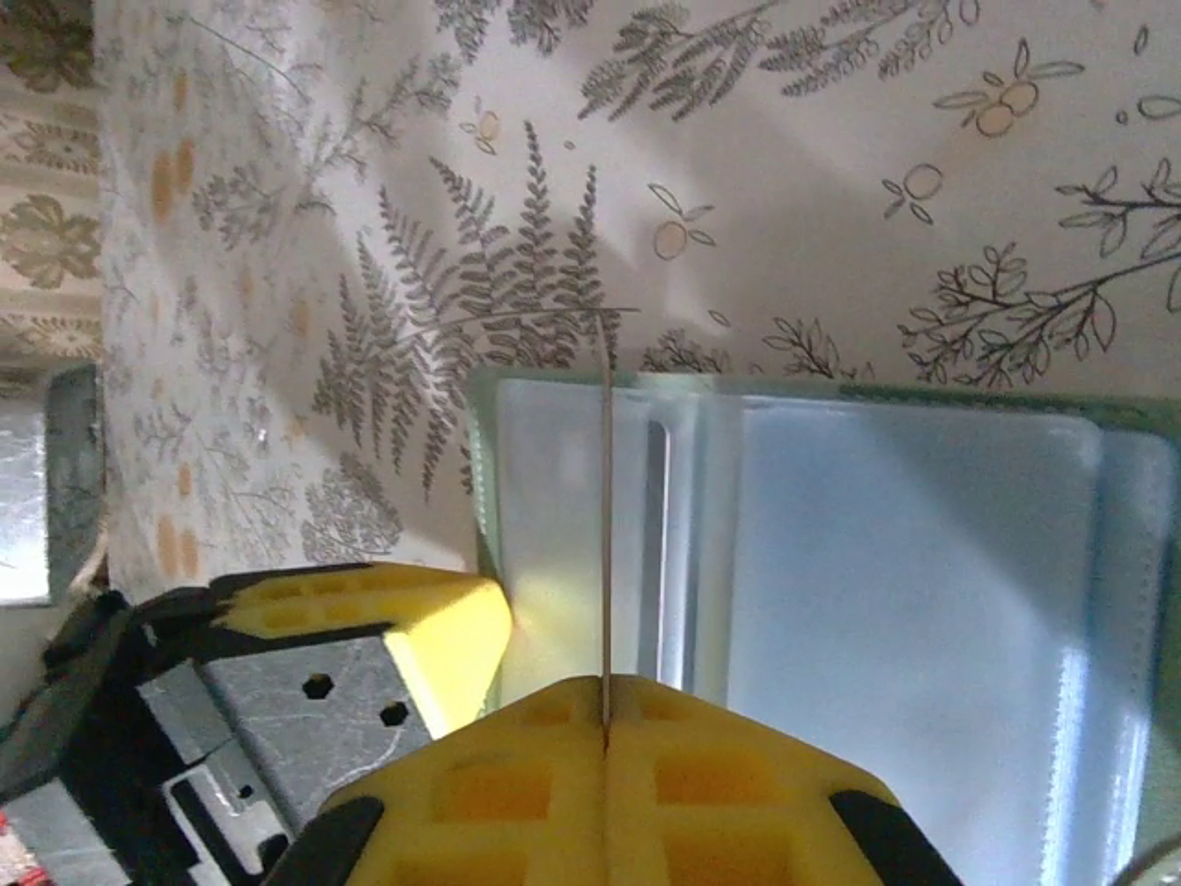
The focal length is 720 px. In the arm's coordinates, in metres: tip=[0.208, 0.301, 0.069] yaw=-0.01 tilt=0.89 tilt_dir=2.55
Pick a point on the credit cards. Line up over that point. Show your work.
Credit cards: pixel (608, 480)
Where the gripper would land: (792, 644)
Offset right in the picture ≈ -0.047 m
Offset up in the picture ≈ 0.027 m
Picture right, in the arm's axes = (cos(yaw), sin(yaw)) = (cos(-0.01), sin(-0.01)) = (1.000, -0.010)
Picture up, in the arm's axes = (-sin(yaw), cos(yaw)) = (0.010, 1.000)
Move = offset right × picture right + offset up × picture up = -0.047 × (1.000, -0.010) + 0.027 × (0.010, 1.000) = (-0.047, 0.027) m
Goal = tip + move = (0.208, 0.301) + (-0.047, 0.027) = (0.161, 0.328) m
Length of the move = √((-0.047)² + 0.027²) = 0.054 m
Lined up before moving (within 0.02 m)? 0.054 ≥ 0.02, so no
